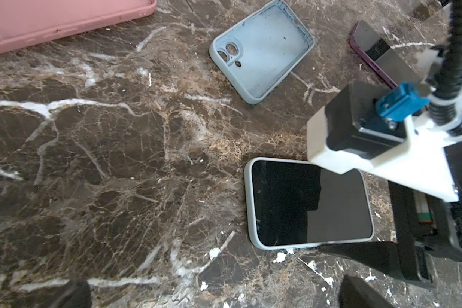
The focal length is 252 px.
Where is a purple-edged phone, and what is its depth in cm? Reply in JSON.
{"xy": [373, 50], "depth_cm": 38.3}
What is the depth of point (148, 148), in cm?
20.0
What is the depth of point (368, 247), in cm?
18.2
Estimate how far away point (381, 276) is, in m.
0.26
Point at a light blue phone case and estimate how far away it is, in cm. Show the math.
Location: (264, 50)
Edge pixels: (241, 20), (285, 77)
Apparent size = sqrt((285 - 241)^2 + (77 - 20)^2) = 72 px
True size: about 7.9 cm
Depth = focal length * true size / apparent size = 252 * 7.9 / 72 = 27.7 cm
